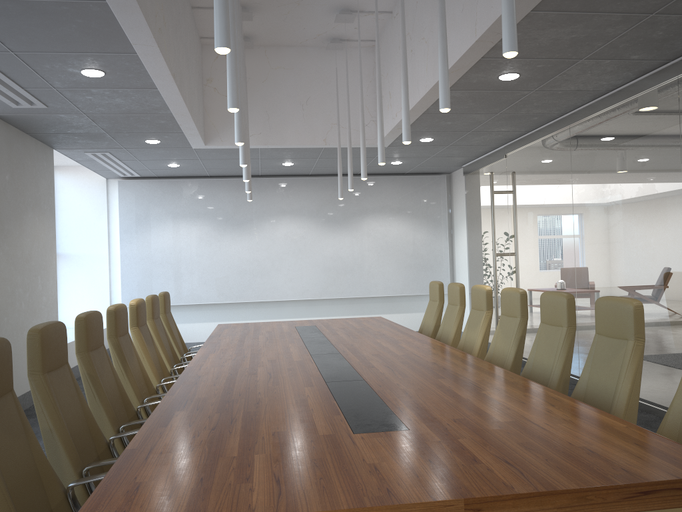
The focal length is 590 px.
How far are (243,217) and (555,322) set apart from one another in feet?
26.9

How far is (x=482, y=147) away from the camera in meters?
9.67

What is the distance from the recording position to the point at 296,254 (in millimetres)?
11911

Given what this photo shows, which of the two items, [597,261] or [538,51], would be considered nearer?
[538,51]

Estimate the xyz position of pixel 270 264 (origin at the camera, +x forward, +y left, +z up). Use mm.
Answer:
(11845, 1409, -167)

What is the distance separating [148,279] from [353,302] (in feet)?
13.5

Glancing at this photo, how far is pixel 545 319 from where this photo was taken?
15.4 feet

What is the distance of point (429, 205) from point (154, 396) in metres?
8.60

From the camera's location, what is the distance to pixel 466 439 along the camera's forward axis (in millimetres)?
2572

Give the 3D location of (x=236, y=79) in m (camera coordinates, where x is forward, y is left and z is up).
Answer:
(3.58, 0.64, 1.07)

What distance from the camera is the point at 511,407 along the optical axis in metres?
3.09

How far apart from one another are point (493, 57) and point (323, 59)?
4.19 m

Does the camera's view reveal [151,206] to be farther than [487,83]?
Yes

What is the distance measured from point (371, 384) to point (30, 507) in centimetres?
201

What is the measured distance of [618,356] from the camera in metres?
3.69

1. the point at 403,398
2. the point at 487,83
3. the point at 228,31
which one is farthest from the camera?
the point at 487,83

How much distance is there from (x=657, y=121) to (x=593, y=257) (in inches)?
72.9

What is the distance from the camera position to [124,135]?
794 cm

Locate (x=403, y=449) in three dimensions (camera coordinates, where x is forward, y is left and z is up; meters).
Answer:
(2.47, -0.26, -0.81)

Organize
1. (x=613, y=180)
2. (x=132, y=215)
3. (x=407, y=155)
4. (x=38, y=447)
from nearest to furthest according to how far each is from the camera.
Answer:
(x=38, y=447) < (x=613, y=180) < (x=407, y=155) < (x=132, y=215)

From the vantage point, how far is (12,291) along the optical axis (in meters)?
7.09

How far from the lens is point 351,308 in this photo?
12.3m

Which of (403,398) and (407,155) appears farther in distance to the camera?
(407,155)
